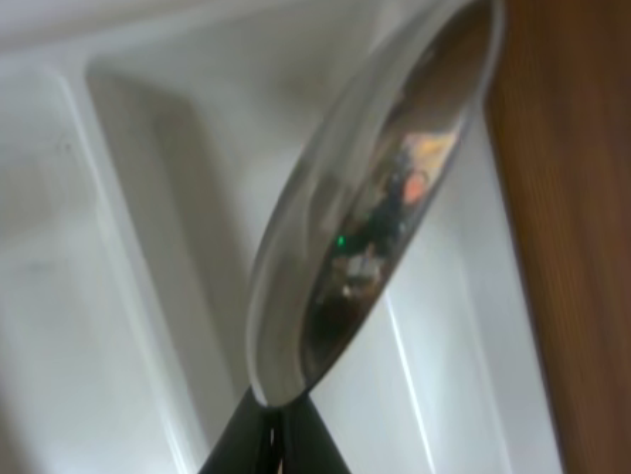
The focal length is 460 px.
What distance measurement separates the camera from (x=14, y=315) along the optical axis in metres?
0.165

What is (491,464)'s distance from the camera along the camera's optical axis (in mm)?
185

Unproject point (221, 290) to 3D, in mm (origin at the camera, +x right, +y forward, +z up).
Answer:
(-38, 182, -21)

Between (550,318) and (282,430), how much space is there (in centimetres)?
19.5

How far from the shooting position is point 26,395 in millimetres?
167

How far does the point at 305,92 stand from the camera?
0.185 meters

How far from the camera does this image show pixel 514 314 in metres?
0.168

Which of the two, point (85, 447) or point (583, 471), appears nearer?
point (85, 447)

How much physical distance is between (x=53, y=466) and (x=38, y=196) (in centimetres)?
10.6

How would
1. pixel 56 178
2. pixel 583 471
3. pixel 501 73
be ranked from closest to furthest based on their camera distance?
pixel 56 178, pixel 501 73, pixel 583 471

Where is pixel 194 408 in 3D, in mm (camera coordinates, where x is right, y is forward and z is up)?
(-49, 180, -69)

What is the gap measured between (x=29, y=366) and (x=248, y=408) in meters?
0.134

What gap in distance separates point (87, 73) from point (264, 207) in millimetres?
80

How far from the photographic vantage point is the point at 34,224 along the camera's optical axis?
16.6cm

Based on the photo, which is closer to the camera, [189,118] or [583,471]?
[189,118]

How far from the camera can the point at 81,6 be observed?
173mm

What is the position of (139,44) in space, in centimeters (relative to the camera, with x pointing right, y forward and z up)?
(-5.4, 13.7, 5.9)

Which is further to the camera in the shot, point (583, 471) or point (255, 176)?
point (583, 471)

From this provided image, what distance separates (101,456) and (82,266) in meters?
0.077

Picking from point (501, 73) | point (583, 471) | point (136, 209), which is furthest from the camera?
point (583, 471)

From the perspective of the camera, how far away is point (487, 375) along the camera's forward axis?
0.169 m

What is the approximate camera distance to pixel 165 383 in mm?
179

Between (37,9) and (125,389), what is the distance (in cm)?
15.4
